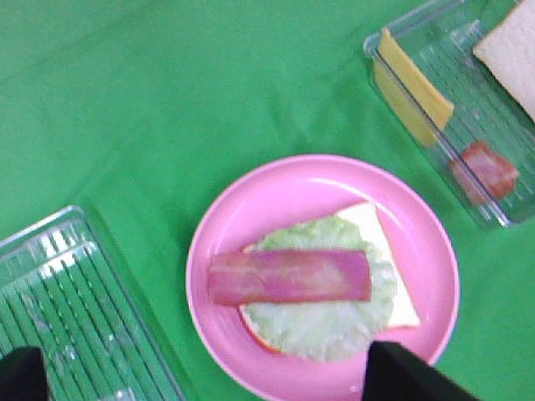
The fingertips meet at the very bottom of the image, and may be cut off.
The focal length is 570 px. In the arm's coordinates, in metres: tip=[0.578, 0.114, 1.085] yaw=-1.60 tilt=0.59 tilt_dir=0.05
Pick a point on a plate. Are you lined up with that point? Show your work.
Plate: pixel (294, 189)
Where the gripper would land: (214, 370)
Gap right in the image ≈ 0.067 m
Gap up in the image ≈ 0.150 m
Image right, in the arm's axes = (cos(yaw), sin(yaw)) = (cos(-1.60), sin(-1.60)) = (-0.029, -1.000)
Image up, in the arm's axes = (-sin(yaw), cos(yaw)) = (1.000, -0.029)
Move = gap right × image right + gap up × image up = 0.067 × (-0.029, -1.000) + 0.150 × (1.000, -0.029) = (0.148, -0.071) m
Goal = tip + move = (0.578, 0.114) + (0.148, -0.071) = (0.726, 0.043) m
Distance to move = √(0.148² + (-0.071)²) = 0.164 m
Lined up (within 0.02 m)? 0.164 ≥ 0.02, so no
